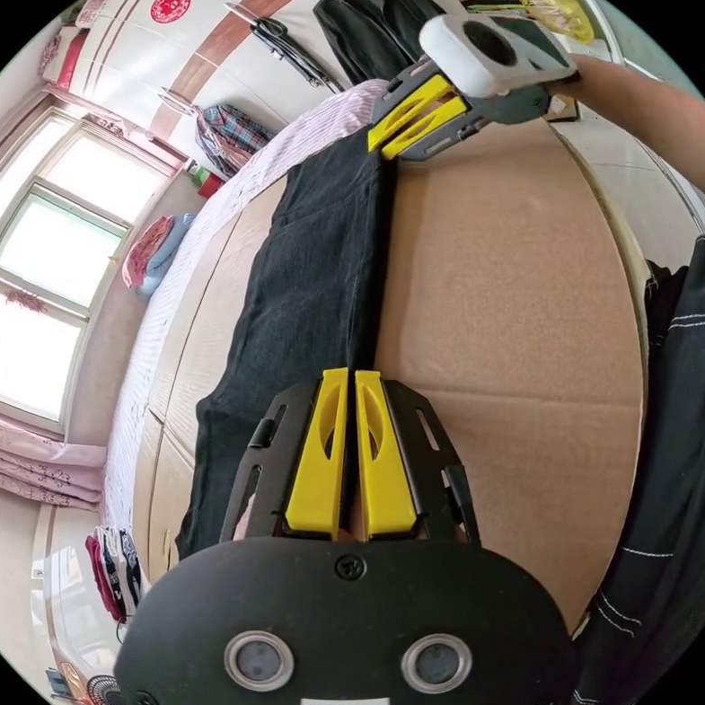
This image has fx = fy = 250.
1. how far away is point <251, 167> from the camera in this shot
About 63.2 in from the camera.
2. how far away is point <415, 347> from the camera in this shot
About 11.7 in from the camera.
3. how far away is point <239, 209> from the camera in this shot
About 47.1 in from the camera.
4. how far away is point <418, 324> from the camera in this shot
About 12.0 in from the camera.
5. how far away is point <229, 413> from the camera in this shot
About 16.8 in from the camera.
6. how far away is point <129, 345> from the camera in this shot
About 99.8 in from the camera.
